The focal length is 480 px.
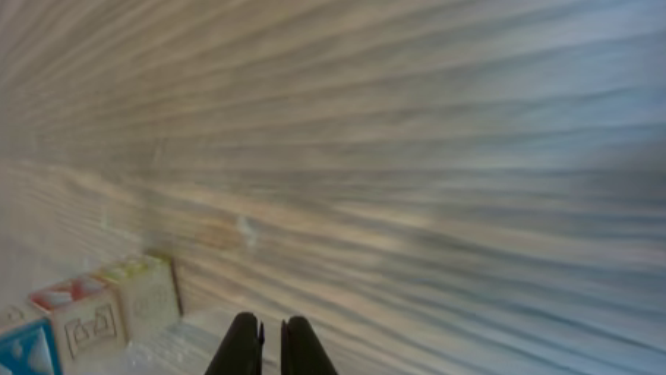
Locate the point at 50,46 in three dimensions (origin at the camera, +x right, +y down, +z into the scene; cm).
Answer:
(-16.5, -8.2, 25.7)

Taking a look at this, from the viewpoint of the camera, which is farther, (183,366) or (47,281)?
(47,281)

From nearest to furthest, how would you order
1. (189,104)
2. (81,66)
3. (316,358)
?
(316,358), (189,104), (81,66)

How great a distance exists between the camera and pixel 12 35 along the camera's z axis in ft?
0.952

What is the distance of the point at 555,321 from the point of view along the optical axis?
122mm

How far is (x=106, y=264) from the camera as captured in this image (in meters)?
0.279

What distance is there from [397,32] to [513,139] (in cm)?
4.1

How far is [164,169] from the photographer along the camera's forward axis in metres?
0.212

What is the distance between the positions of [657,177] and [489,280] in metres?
0.045

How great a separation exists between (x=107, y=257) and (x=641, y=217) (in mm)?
264

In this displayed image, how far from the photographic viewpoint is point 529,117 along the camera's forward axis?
0.372 feet

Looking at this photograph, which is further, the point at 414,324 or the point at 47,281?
the point at 47,281

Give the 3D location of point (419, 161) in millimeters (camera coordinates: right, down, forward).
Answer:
(23, -7, 133)

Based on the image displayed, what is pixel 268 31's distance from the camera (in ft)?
0.506

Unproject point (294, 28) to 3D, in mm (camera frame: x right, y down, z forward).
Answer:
(-12, -50, 147)

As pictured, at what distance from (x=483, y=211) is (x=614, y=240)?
0.092 feet

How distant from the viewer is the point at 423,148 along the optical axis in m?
0.131

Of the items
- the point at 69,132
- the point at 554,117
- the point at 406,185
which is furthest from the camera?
the point at 69,132

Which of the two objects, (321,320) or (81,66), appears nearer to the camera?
(321,320)

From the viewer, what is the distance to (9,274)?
423 mm

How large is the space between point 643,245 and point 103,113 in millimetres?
231

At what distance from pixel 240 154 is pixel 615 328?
12.4 centimetres

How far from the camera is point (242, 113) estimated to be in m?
0.171
